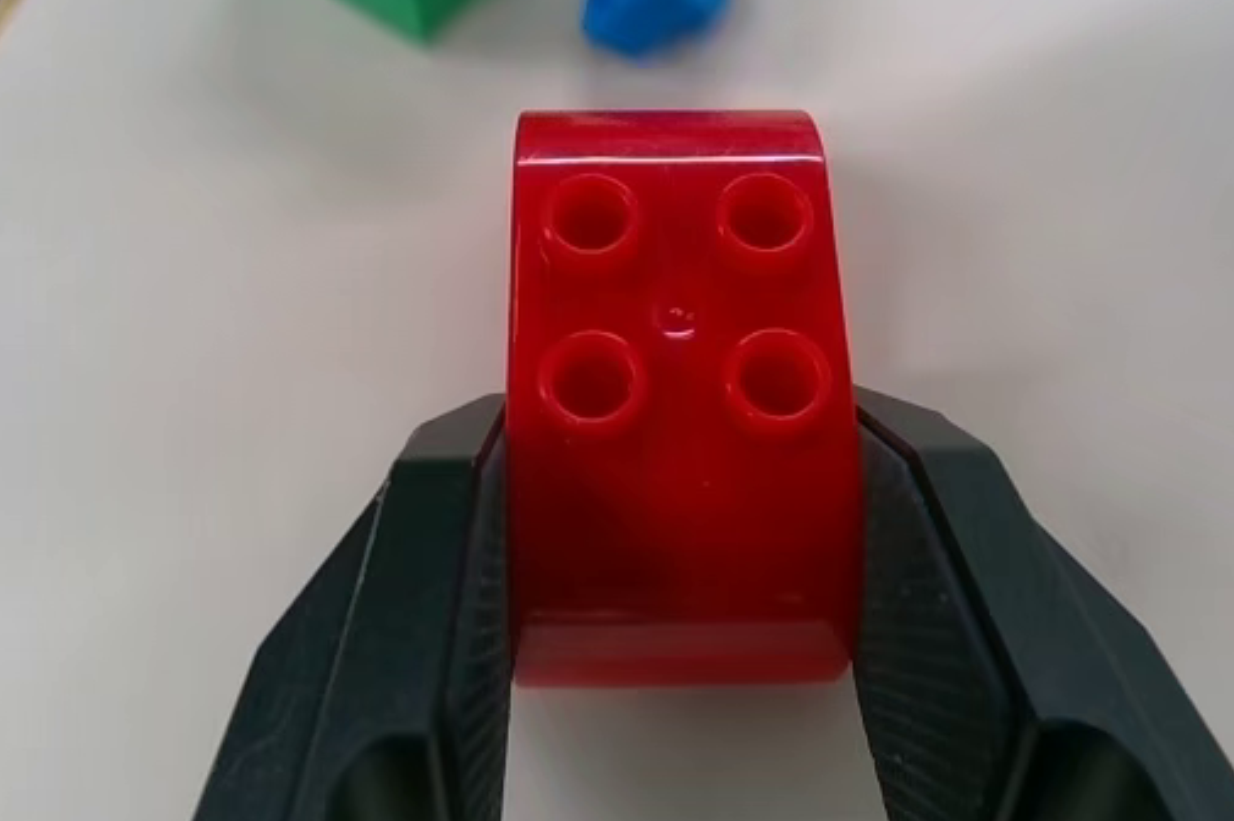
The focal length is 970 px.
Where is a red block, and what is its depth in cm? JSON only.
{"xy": [682, 450], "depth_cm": 8.1}
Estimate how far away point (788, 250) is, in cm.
8.7
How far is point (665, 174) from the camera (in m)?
0.093
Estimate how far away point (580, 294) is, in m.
0.088
